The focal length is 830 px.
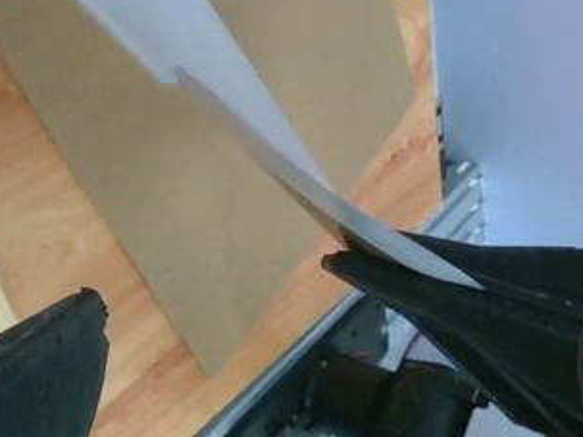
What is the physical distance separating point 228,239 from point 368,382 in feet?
0.551

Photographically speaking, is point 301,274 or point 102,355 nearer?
point 102,355

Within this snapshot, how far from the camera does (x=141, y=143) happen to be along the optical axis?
1.538ft

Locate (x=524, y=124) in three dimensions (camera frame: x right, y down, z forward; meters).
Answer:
(0.227, -0.091, 0.795)

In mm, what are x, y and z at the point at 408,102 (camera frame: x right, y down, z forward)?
(100, -98, 702)

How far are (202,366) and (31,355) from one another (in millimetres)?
441

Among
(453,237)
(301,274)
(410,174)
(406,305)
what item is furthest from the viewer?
(453,237)

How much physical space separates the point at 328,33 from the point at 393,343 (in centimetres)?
30.2

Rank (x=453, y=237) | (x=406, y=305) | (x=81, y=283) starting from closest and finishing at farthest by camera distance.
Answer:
(x=406, y=305) < (x=81, y=283) < (x=453, y=237)

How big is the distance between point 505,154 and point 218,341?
40.2cm

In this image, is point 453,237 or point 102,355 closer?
point 102,355

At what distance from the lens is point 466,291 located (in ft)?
0.639

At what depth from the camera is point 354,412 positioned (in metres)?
0.618

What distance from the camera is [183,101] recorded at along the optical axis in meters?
0.487

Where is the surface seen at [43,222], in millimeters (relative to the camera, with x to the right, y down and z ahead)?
(-125, 2, 430)

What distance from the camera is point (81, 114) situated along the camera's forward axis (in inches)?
17.03

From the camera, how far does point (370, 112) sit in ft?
2.146

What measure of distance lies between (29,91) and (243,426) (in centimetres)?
29.8

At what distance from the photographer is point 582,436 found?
0.202 metres

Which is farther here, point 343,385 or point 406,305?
point 343,385

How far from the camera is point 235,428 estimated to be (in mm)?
590

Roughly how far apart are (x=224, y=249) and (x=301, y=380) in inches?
6.13

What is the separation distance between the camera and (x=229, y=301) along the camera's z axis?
0.556 m
